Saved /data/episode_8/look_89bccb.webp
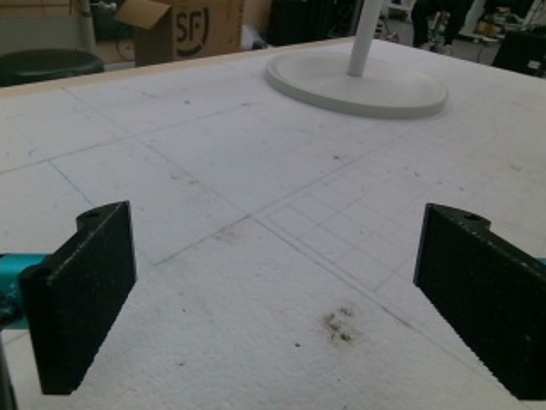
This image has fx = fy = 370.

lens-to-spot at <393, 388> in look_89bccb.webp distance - 142 mm
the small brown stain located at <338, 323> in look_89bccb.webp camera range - 164 mm
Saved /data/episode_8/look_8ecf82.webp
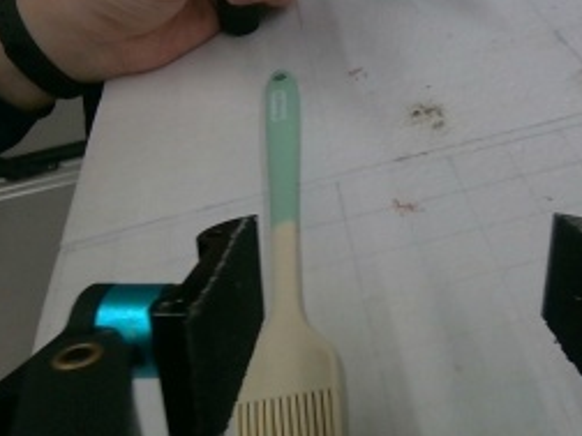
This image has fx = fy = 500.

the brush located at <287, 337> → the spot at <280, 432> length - 31 mm
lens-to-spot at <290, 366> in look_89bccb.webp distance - 142 mm
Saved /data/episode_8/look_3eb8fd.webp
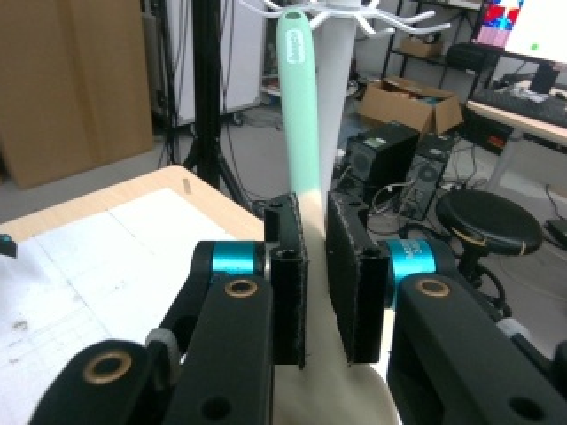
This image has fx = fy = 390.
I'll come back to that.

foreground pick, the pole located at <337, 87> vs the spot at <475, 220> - The pole located at <337, 87>
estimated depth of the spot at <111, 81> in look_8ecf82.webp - 316 mm
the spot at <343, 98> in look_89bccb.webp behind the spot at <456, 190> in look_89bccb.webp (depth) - 110 mm
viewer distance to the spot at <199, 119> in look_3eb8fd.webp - 1523 mm
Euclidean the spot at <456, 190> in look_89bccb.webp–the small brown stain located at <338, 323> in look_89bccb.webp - 174 mm
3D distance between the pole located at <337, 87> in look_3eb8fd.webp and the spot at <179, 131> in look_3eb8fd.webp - 2371 mm
